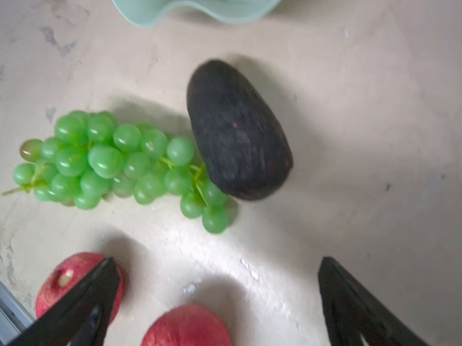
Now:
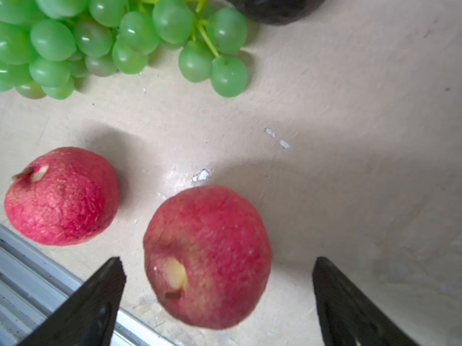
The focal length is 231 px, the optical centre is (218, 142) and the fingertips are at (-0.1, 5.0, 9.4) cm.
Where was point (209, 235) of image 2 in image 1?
out of view
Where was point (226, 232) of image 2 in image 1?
out of view
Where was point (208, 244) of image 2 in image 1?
out of view
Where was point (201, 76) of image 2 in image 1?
[195, 215]
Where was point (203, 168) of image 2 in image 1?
[191, 282]
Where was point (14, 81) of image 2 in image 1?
[59, 198]
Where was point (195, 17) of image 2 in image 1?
[194, 178]
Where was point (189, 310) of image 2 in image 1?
out of view
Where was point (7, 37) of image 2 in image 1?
[65, 183]
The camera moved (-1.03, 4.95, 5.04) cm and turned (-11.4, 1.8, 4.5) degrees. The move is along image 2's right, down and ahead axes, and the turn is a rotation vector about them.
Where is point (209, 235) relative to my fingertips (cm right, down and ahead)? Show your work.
In image 1: out of view, so can't triangulate
Depth by eye: about 9.0 cm
Right of the camera: about -0.3 cm
Down from the camera: about 3.4 cm
Offset = (right, down, depth) - fingertips = (-0.3, 3.4, 9.0) - (-0.1, 5.0, 9.4) = (-0.2, -1.6, -0.4) cm
Is that point where the fingertips would close? maybe
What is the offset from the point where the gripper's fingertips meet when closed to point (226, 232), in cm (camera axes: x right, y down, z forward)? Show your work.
In image 1: out of view, so can't triangulate
Depth by eye: about 9.1 cm
Right of the camera: about 0.3 cm
Down from the camera: about 3.3 cm
Offset = (right, down, depth) - fingertips = (0.3, 3.3, 9.1) - (-0.1, 5.0, 9.4) = (0.4, -1.7, -0.3) cm
Is that point where the fingertips would close? maybe
